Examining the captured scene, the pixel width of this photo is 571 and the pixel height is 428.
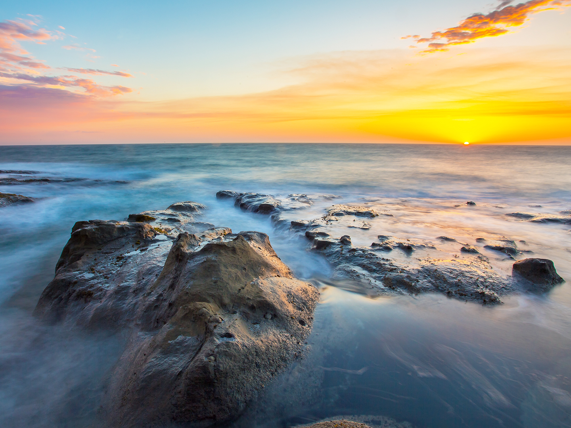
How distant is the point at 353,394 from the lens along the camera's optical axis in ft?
8.07

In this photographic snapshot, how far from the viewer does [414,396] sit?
8.24ft

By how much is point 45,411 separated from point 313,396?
216 cm

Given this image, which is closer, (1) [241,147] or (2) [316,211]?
(2) [316,211]

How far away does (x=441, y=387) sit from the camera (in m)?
2.63

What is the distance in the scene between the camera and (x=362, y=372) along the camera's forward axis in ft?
8.86

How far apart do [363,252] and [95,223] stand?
449 cm

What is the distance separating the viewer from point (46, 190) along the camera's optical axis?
41.3 ft

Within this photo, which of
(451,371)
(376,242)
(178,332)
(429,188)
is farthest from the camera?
(429,188)

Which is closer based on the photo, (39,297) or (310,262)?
(39,297)

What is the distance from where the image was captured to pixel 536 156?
46.8 m

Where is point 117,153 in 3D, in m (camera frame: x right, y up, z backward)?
(-26.18, 9.47, -45.91)

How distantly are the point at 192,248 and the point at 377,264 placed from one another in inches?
109

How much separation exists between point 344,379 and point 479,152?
228 ft

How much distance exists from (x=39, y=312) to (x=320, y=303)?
3502 millimetres

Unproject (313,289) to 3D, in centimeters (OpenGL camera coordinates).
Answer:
(33, -94, -383)

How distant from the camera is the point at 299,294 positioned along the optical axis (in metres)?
3.42

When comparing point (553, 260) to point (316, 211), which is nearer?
point (553, 260)

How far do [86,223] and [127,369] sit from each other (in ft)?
11.4

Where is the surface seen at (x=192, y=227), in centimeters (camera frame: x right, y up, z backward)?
(-203, -30, -651)

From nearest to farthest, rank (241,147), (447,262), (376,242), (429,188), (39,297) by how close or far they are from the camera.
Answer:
1. (39,297)
2. (447,262)
3. (376,242)
4. (429,188)
5. (241,147)

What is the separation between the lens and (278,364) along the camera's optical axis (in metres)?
2.44

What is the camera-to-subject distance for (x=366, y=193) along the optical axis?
13899mm
